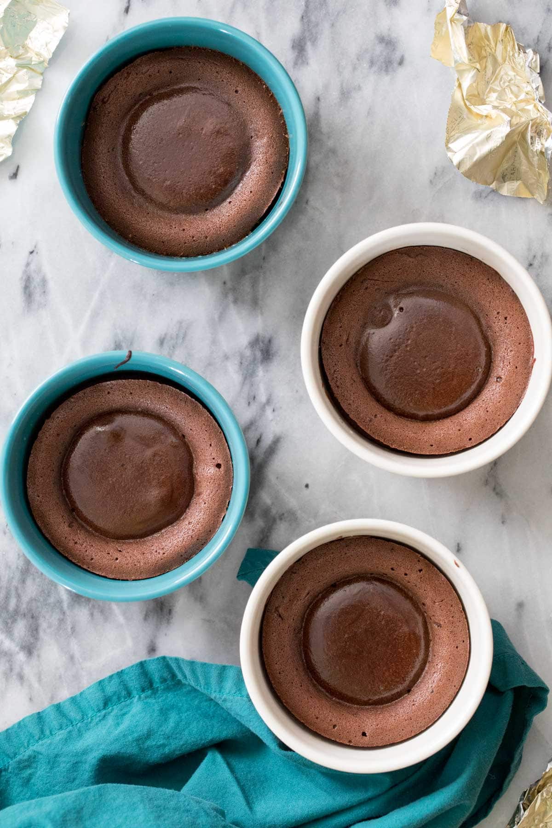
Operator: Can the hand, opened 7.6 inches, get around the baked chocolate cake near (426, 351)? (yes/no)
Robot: Yes
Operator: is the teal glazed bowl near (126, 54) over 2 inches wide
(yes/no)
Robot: Yes
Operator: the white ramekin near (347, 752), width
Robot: 3 inches
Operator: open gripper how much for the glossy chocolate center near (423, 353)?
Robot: 2 inches
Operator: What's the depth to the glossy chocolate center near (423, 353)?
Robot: 17 inches
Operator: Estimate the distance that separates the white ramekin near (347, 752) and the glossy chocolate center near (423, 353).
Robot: 6 inches
